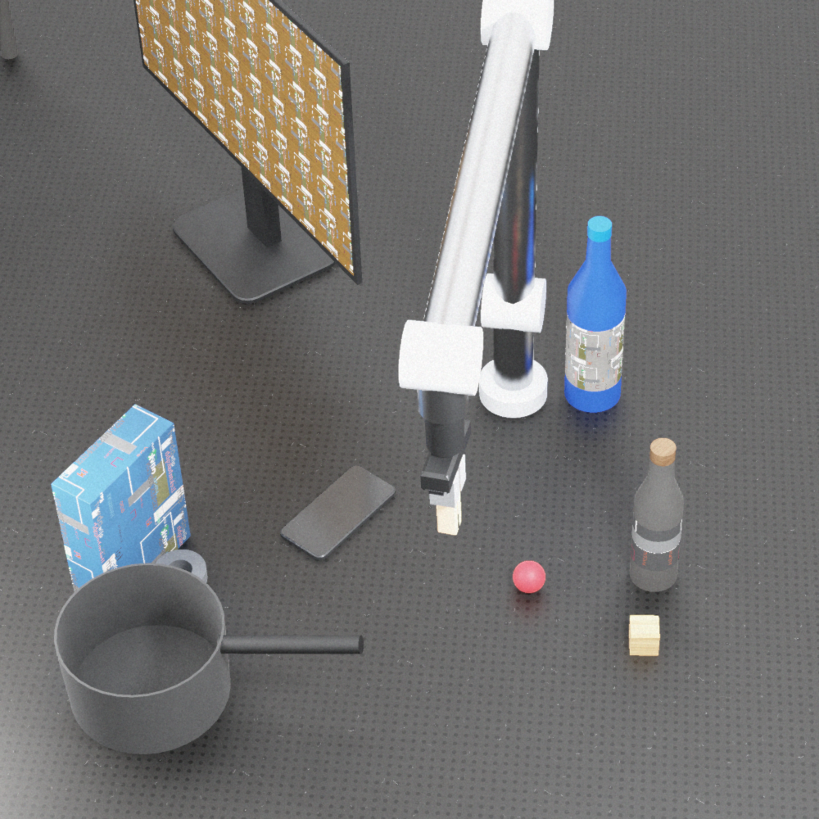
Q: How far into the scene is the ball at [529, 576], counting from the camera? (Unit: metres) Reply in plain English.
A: About 2.75 metres.
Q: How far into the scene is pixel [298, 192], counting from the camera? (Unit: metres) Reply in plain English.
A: About 3.00 metres.
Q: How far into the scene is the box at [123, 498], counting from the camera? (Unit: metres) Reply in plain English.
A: About 2.67 metres.
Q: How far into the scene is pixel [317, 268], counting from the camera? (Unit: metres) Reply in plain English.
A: About 3.19 metres.
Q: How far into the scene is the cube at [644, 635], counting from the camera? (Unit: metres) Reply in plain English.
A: About 2.68 metres.
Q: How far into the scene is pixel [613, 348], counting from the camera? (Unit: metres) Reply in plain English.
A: About 2.91 metres.
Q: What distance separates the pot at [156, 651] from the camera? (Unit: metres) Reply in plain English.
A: Close to 2.72 metres.
